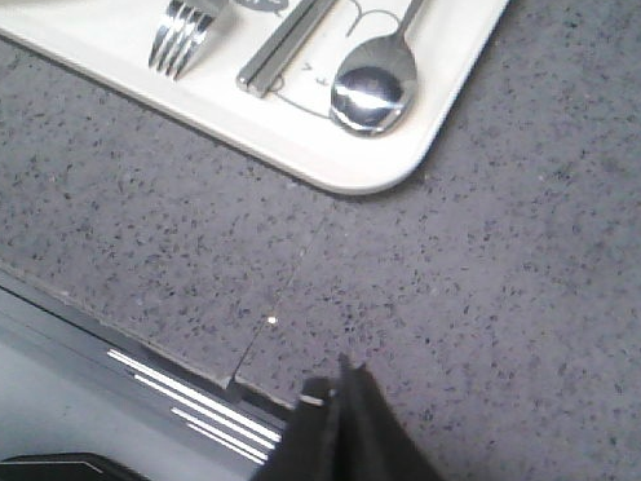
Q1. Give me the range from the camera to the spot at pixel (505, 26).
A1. 316 millimetres

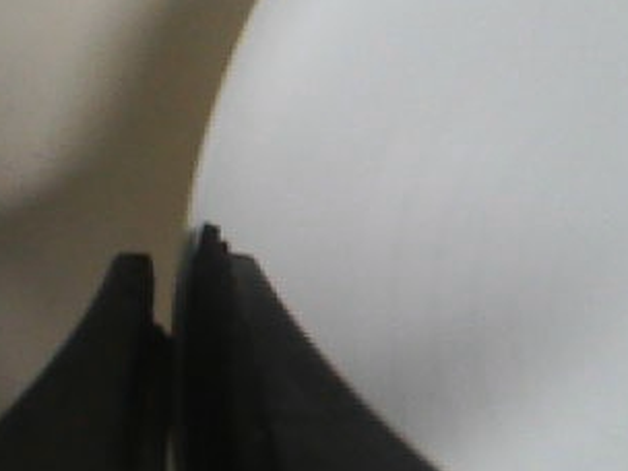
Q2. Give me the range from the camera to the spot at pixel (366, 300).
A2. 170 millimetres

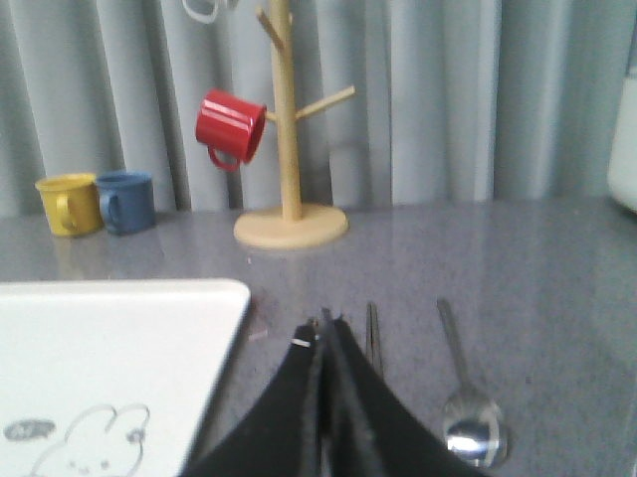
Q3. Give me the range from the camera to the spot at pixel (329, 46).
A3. 651 millimetres

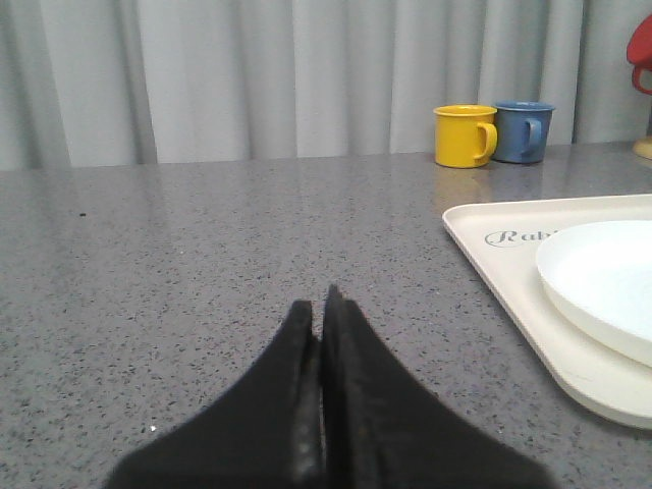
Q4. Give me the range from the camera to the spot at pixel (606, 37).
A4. 702 millimetres

